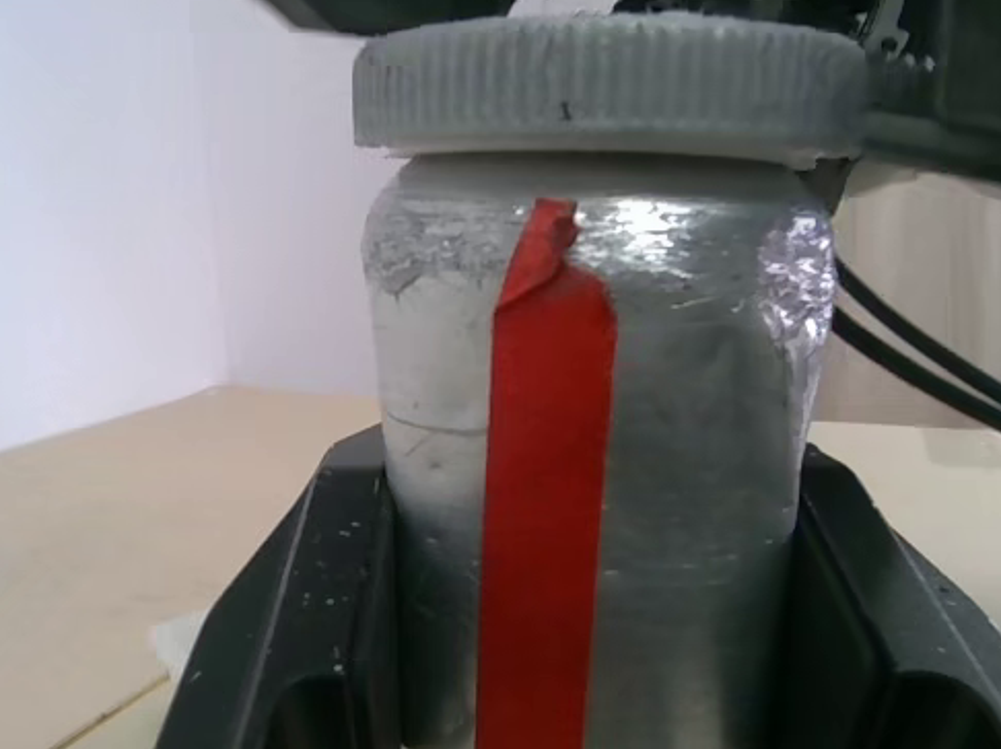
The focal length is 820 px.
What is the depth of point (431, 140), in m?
0.066
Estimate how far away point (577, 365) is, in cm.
6.2
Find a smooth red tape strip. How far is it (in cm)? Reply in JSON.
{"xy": [553, 352], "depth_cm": 6.3}
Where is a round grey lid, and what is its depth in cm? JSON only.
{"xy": [684, 85], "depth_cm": 5.9}
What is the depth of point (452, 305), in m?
0.065
